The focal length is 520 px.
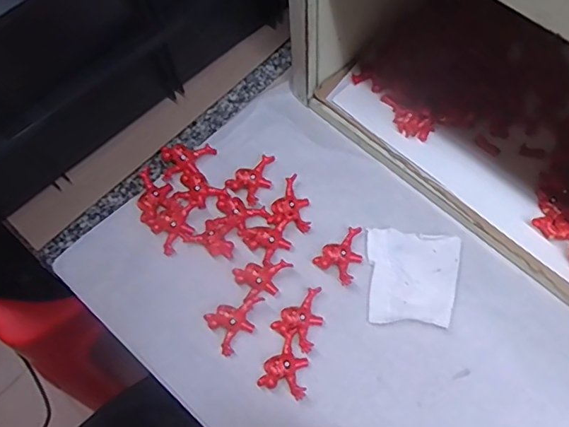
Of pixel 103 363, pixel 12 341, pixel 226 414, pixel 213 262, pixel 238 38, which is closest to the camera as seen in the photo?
pixel 226 414

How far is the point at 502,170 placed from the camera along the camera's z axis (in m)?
0.43

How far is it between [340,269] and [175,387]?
15.2 cm

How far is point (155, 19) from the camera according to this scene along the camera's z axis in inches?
15.84

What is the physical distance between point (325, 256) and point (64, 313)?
41.0 cm

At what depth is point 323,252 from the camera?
42.3 centimetres

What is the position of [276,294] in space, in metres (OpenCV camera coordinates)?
(-0.006, 0.064, 0.414)

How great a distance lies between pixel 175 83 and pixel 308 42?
0.14 m

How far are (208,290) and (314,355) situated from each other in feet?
0.32

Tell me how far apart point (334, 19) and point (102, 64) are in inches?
7.18

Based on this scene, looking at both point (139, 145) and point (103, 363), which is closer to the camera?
point (139, 145)

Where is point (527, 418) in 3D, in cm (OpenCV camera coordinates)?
(17.4, 14.7, 36.6)

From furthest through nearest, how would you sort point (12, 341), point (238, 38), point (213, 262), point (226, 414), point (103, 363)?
point (103, 363) → point (12, 341) → point (238, 38) → point (213, 262) → point (226, 414)

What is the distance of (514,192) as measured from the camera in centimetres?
42.4

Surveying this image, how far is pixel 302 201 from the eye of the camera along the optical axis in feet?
1.46

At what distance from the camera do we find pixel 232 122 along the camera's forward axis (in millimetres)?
481

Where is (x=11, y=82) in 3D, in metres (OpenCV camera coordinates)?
(-0.179, -0.086, 0.354)

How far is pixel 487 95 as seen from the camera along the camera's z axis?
0.46 metres

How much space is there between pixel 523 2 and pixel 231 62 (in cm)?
31.4

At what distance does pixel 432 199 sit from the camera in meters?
0.44

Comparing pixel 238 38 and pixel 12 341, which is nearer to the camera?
pixel 238 38

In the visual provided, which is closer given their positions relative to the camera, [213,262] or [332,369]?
[332,369]

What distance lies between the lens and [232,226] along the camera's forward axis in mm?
435
